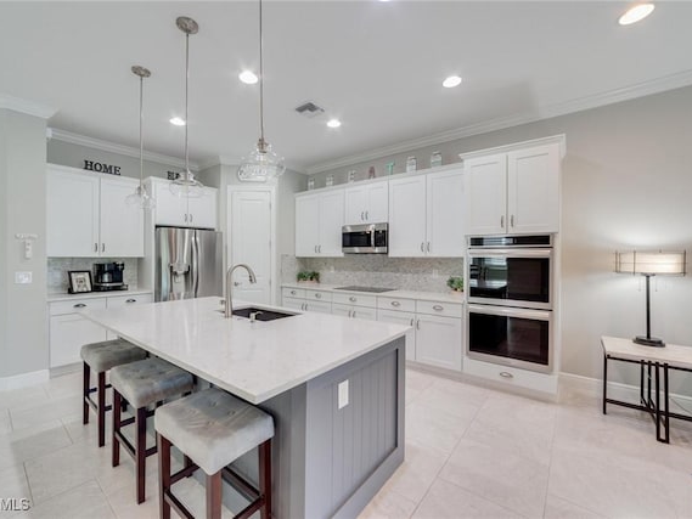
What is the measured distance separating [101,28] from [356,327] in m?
2.60

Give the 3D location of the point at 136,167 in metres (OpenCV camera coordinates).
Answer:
(-3.02, -1.33, 4.34)

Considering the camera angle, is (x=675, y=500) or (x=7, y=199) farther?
(x=7, y=199)

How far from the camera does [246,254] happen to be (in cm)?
474

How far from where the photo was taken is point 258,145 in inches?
80.0

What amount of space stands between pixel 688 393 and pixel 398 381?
2.69 metres

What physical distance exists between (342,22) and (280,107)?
4.26ft

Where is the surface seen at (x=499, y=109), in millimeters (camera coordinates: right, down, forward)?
(1575, -1546, 3265)

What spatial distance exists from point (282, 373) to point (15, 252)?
3.60 meters

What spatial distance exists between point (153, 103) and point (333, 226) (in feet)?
8.62

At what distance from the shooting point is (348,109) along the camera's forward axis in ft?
10.6

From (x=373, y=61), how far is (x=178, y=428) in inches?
106

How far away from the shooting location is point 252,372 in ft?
3.93

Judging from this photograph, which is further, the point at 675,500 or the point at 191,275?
the point at 191,275

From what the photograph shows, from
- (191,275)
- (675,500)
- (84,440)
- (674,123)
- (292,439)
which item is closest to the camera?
(292,439)

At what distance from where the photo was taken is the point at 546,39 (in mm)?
2206

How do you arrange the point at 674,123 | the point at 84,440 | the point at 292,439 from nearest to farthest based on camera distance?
the point at 292,439
the point at 84,440
the point at 674,123

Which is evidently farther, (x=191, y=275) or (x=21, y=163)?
(x=191, y=275)

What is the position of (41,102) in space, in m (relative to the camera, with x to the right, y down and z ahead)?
(-3.01, -1.55, 2.94)

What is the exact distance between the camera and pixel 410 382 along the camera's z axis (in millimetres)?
3376

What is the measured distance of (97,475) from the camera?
73.2 inches

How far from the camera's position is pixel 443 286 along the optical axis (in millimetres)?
4025

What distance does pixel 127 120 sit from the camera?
3.37 meters
